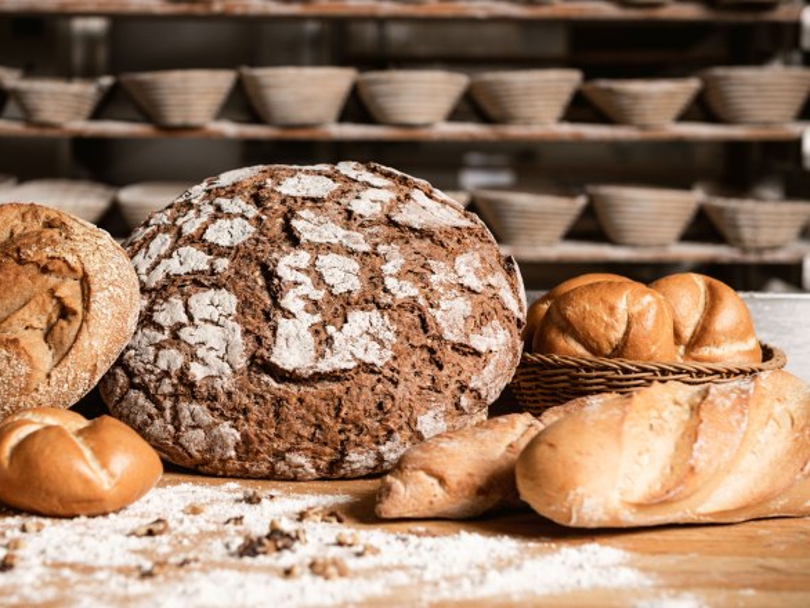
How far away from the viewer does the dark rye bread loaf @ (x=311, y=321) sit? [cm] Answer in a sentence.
Seen from the camera, the dark rye bread loaf @ (x=311, y=321) lies at a depth of 103.3 cm.
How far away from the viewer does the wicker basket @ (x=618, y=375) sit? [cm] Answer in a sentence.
Seen from the camera, the wicker basket @ (x=618, y=375) lies at a depth of 106.8 cm.
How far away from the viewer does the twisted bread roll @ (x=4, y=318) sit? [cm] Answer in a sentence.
Seen from the camera, the twisted bread roll @ (x=4, y=318) lies at a depth of 103.8 cm.
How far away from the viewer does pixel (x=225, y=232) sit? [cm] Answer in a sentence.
Seen from the camera, pixel (x=225, y=232) lies at a depth of 108.6 cm.
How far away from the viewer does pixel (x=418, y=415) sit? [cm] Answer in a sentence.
Seen from the camera, pixel (x=418, y=415) lies at a depth of 103.5 cm.
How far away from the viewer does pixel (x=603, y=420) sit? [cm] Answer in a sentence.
Seen from the camera, pixel (x=603, y=420) lies at a depth of 92.4 cm.
